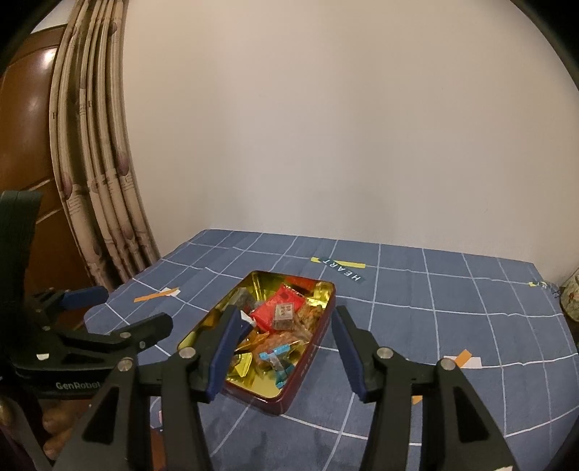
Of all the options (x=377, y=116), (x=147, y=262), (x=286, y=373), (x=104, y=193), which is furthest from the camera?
(x=147, y=262)

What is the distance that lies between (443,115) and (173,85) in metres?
0.909

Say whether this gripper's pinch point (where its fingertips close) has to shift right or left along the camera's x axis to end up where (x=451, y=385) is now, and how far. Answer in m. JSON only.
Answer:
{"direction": "right", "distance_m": 0.056}

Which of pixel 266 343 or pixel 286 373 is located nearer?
pixel 286 373

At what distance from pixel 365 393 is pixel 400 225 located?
56.2 centimetres

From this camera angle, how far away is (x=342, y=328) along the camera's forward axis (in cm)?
9.7

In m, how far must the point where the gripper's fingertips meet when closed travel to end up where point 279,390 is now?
0.202

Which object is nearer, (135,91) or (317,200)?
(317,200)

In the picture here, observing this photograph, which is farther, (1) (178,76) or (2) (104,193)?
(2) (104,193)

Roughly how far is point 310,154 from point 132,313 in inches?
24.00

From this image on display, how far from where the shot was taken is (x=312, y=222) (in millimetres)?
648

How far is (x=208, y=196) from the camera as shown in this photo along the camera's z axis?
2.564 ft

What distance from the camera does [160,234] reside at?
3.467 feet

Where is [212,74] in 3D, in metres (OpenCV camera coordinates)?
(-0.238, -0.580, 0.536)

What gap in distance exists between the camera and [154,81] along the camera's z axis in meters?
0.625

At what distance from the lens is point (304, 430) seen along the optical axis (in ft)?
0.661

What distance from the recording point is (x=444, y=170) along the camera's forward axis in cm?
41.7

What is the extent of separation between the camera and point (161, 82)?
61.7 centimetres

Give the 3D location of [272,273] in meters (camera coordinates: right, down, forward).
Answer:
(-0.025, 0.044, 0.434)

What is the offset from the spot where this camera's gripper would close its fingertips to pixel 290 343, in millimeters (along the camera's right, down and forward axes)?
(7, 97, 173)

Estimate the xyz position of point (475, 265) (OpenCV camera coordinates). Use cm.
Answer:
(49.1, 3.9, 41.6)

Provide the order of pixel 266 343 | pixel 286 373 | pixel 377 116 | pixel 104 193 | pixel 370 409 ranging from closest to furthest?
pixel 370 409
pixel 286 373
pixel 266 343
pixel 377 116
pixel 104 193

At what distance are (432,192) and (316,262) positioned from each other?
1.158 ft

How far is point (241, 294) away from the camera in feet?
1.272

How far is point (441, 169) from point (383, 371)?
0.551m

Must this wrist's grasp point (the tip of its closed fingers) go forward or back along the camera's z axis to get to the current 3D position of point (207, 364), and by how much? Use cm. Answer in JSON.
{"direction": "back", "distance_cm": 5.9}

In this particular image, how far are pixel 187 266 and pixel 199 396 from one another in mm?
602
